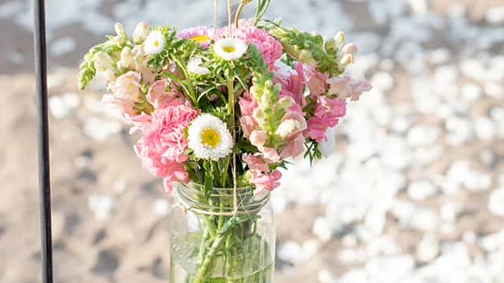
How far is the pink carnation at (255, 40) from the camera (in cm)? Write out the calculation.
Edge pixels: (239, 23), (279, 60)
Physical size ≈ 6.7 cm
Size in the image = sqrt((279 - 239)^2 + (60 - 23)^2) = 54 px
Focal length ≈ 890 px
Distance from the camera = focal length * physical size / size in the image = 890 * 6.7 / 54 = 110.4 cm
